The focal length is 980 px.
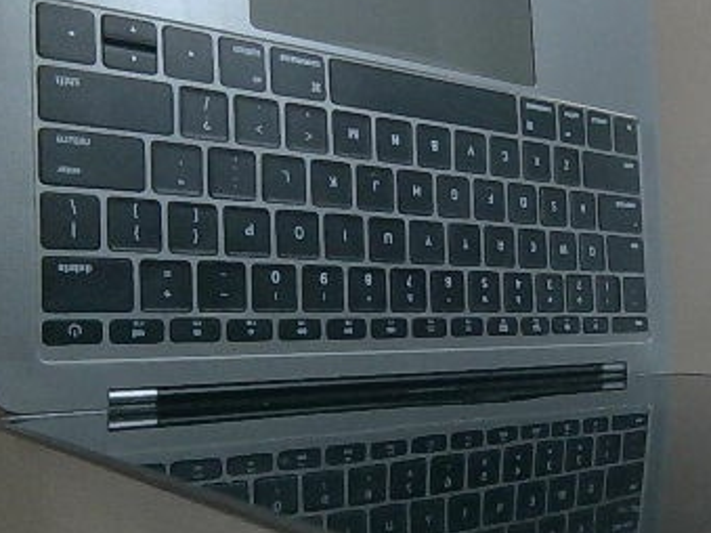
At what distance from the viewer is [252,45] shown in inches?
13.25

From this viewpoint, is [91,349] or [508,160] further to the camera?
[508,160]

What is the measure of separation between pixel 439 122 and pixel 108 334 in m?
0.154

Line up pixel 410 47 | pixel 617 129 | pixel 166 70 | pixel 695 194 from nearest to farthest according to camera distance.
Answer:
pixel 166 70
pixel 410 47
pixel 617 129
pixel 695 194

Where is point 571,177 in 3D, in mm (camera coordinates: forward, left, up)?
(422, -94, 39)

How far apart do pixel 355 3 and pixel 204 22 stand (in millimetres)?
63

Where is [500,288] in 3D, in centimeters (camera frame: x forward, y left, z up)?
(39.2, -5.9, -0.9)

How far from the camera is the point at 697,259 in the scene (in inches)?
19.16

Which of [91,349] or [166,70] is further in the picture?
[166,70]

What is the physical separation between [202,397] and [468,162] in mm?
145

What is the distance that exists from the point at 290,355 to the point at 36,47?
0.122 m

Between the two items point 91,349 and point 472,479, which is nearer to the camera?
point 472,479

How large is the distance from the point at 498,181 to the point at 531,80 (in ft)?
0.168

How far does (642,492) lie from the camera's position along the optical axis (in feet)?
0.555

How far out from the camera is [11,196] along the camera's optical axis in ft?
0.942

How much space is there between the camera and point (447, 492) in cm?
17.5

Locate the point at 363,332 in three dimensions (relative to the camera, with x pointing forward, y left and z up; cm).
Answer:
(34.9, -0.3, -2.4)

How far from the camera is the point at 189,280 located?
31.4cm

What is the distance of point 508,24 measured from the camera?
41.0 cm

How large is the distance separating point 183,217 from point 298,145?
51mm

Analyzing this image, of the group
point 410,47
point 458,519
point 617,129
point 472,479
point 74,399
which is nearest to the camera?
point 458,519

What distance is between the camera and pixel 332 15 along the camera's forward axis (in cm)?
35.7

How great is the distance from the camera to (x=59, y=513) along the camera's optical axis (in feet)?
0.963
